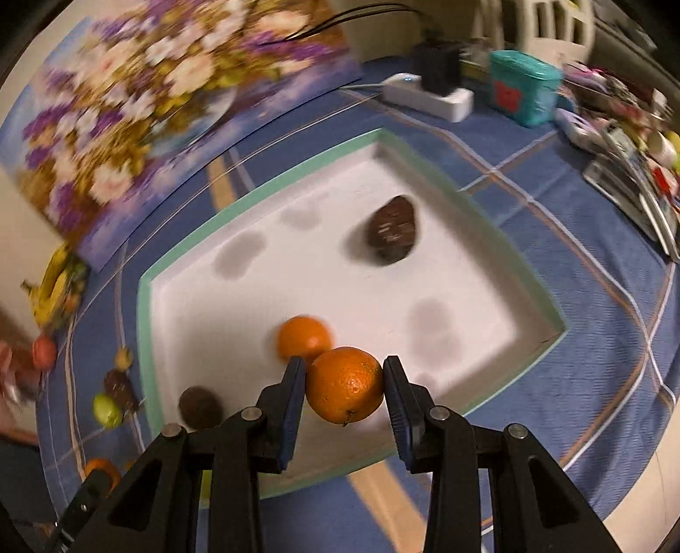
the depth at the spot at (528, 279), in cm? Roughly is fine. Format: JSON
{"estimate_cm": 14}

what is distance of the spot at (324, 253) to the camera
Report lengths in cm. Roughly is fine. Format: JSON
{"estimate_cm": 21}

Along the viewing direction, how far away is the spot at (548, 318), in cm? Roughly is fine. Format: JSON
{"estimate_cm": 12}

